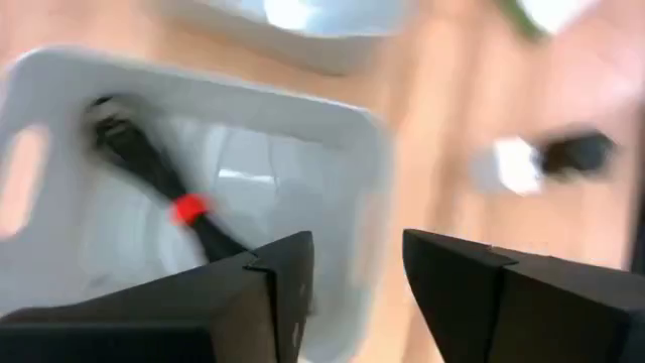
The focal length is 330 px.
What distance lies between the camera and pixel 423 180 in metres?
0.254

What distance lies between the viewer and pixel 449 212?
0.257 metres

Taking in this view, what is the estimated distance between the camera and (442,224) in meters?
0.256

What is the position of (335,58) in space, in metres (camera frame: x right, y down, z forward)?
(0.007, -0.087, 0.225)

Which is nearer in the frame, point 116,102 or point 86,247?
point 116,102

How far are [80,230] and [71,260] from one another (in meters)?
0.020

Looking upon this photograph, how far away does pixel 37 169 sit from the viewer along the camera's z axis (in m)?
0.217

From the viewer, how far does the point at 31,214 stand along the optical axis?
0.182 meters

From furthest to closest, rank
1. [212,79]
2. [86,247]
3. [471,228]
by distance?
[471,228] → [86,247] → [212,79]

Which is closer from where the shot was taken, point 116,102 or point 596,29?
point 116,102

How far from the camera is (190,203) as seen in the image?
20.9 cm

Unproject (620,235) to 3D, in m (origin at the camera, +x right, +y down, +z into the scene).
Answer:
(0.252, 0.043, 0.276)

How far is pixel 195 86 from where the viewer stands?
6.84 inches

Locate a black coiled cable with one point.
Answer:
(152, 171)

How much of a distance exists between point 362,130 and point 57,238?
200 millimetres

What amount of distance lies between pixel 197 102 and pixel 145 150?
0.045 m

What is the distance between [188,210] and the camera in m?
0.208

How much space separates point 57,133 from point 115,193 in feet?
0.170
